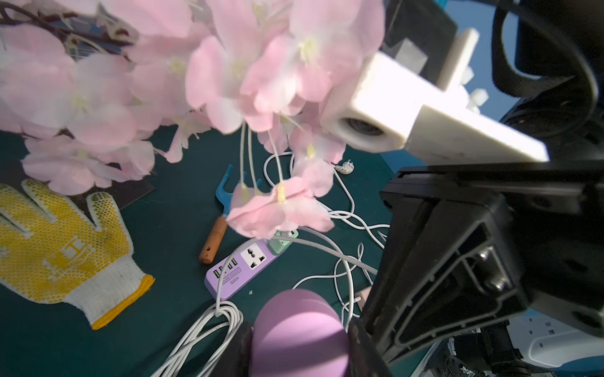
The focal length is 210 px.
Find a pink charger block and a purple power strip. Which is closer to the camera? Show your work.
Pink charger block: pixel (300, 338), depth ≈ 7.4 cm
Purple power strip: pixel (256, 257), depth ≈ 35.1 cm
Depths: 7.4 < 35.1
Closer: pink charger block
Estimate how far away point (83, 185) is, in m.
0.124
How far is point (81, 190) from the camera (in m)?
0.125
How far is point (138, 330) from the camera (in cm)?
27.1
